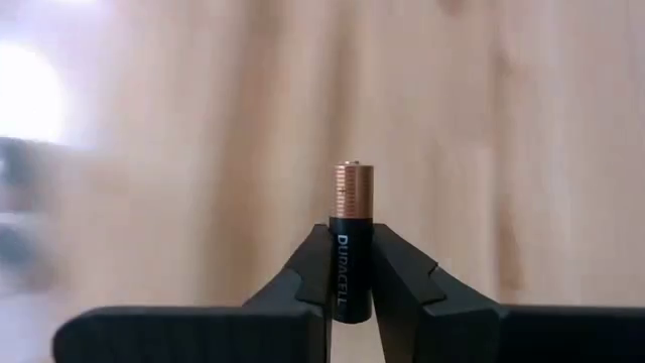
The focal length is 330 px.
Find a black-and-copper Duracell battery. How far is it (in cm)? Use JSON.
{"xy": [350, 218], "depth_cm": 9.3}
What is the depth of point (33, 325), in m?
0.188
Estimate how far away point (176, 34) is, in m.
0.223
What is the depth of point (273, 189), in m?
0.199
